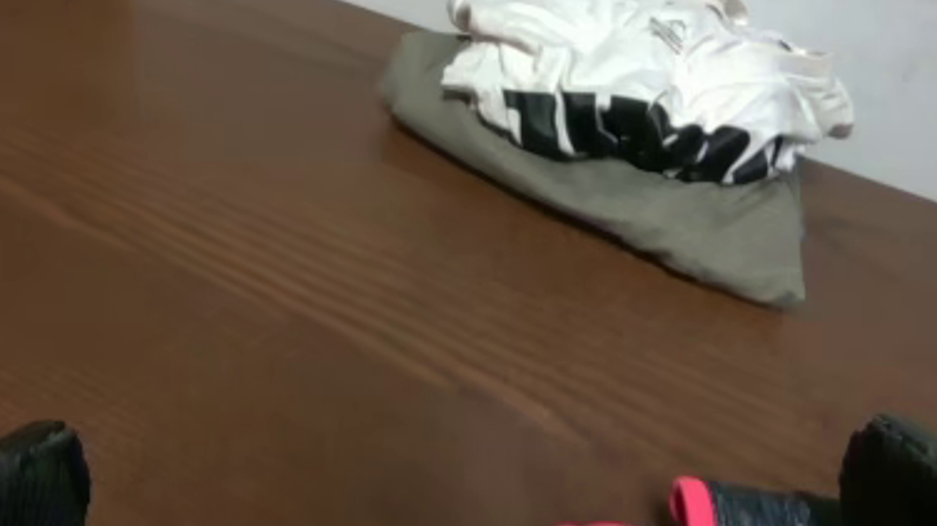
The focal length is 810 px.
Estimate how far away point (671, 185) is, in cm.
44.3
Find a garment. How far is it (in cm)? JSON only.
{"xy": [621, 68], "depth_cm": 43.5}
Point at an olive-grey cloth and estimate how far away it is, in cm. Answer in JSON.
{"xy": [716, 230], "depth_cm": 42.7}
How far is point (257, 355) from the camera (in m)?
0.33
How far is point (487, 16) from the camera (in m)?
0.46
